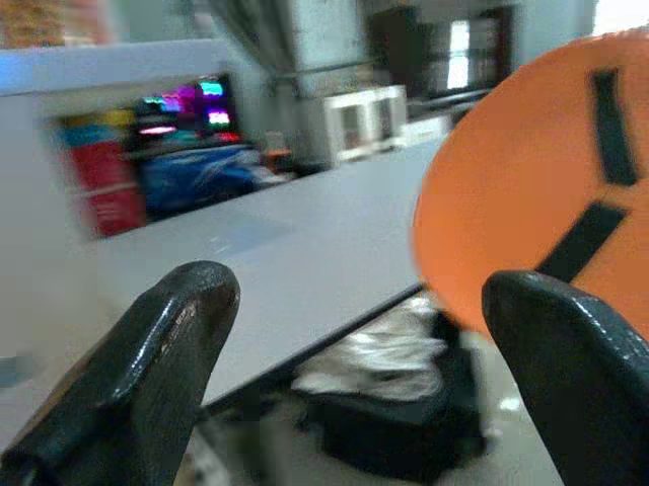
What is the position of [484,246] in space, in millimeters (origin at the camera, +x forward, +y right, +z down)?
(256, 95, 3)

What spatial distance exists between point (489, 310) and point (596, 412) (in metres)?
0.036

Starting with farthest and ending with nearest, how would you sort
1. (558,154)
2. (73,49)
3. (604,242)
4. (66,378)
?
(73,49) → (558,154) → (604,242) → (66,378)

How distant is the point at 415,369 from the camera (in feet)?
3.699

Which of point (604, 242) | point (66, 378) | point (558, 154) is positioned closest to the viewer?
point (66, 378)

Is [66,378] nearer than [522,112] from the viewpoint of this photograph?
Yes

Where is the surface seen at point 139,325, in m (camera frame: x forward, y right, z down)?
(0.069, -0.032, 0.014)

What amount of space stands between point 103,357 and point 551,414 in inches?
3.10

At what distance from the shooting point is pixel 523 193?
26.3 centimetres

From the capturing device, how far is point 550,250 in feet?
0.767

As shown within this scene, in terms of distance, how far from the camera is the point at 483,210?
27.1cm

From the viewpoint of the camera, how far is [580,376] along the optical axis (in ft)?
0.227

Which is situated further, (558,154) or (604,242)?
(558,154)

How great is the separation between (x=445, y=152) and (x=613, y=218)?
111 millimetres

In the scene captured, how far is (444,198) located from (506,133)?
65 millimetres

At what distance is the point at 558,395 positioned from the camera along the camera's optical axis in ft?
0.246

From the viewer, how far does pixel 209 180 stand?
1178mm

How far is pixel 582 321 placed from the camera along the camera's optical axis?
0.071 meters

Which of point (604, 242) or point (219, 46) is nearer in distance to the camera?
point (604, 242)

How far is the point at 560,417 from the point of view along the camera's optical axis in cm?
7.5

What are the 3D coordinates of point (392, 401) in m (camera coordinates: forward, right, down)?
(1.092, 0.166, 0.422)

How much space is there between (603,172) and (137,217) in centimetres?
103.8
